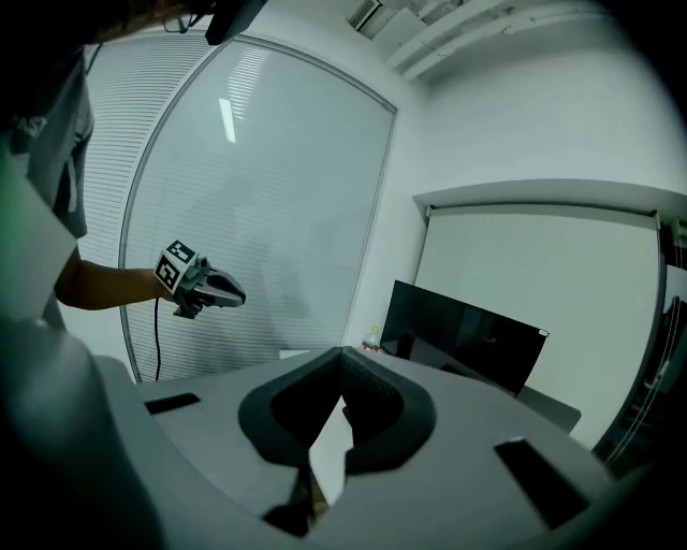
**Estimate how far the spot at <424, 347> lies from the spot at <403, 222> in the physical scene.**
72.5 cm.

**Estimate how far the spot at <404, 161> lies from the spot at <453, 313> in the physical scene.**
94.5 cm.

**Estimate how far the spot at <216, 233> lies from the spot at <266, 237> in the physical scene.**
20.8 cm.

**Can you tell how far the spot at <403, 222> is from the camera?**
96.5 cm.

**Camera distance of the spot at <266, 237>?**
63.6 cm.

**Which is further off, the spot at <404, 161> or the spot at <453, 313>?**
The spot at <404, 161>.

